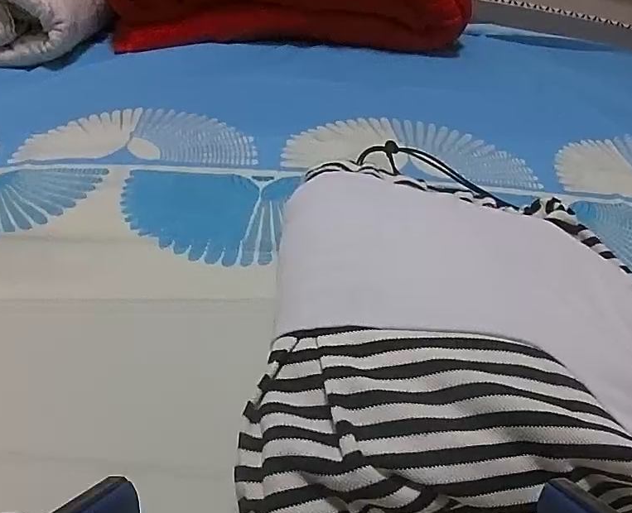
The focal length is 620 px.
[request] What's the camera depth reading for the point at x=517, y=266 in centimetres? Reply in plain English.
[reply] Around 37.1 cm.
[request] Which is at a greater distance from the camera, the point at x=422, y=204 or the point at x=171, y=454? Reply in plain English.
[reply] The farther one is the point at x=422, y=204.
[request] Camera distance of the point at x=537, y=24 in centimetres? Reply in plain English.
[reply] It's roughly 123.3 cm from the lens.
[request] what depth is the point at x=168, y=208 at
Measure in centimetres. Reply in plain English.
[reply] Approximately 56.0 cm.
[request] What depth does the camera see the point at x=494, y=320 at in centimetres? Reply in plain English.
[reply] It's 32.8 cm away.
[request] please estimate depth for the point at x=63, y=329
Measure in centimetres. Reply in plain English.
[reply] The point at x=63, y=329 sits about 42.6 cm away.
[request] Please determine how far apart the point at x=171, y=454 and the point at x=63, y=329 are. Measure in centimetres. Reply in plain English.
[reply] Around 14.3 cm, point to point.
